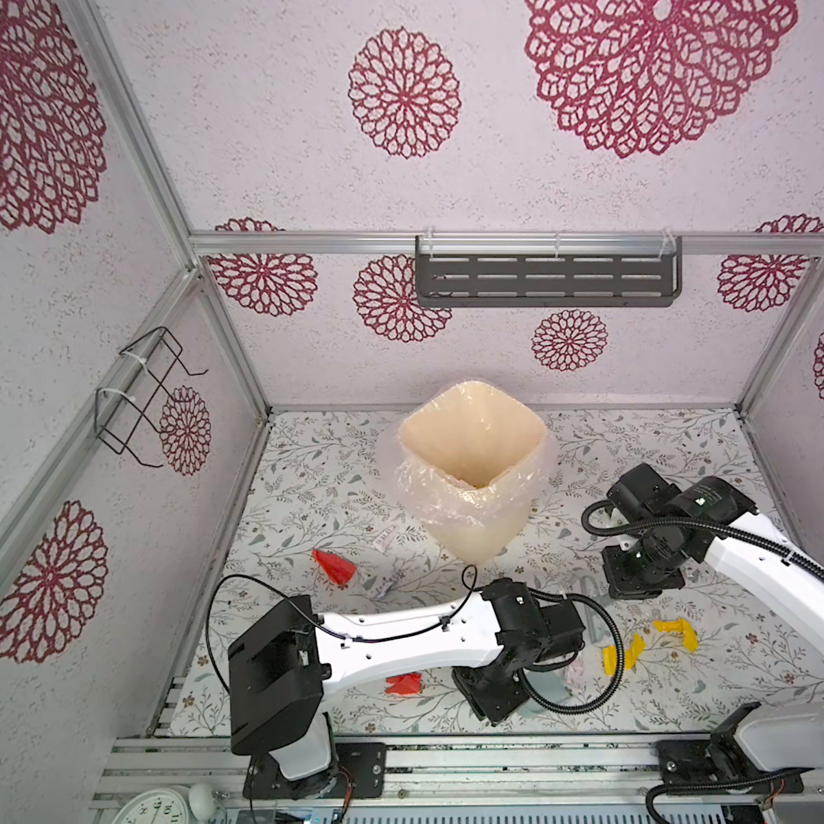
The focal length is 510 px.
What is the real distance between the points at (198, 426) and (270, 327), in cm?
25.6
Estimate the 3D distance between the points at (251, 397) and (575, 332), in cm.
77.1
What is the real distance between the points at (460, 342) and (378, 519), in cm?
43.0
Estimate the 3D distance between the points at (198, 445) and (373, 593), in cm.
45.8
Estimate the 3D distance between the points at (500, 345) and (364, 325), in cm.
30.1
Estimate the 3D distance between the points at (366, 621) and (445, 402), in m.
0.495
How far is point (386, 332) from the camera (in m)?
1.118
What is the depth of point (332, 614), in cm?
46.2
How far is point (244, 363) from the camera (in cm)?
114.1
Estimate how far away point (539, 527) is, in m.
1.029
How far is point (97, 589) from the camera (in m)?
0.743
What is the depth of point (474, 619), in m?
0.511
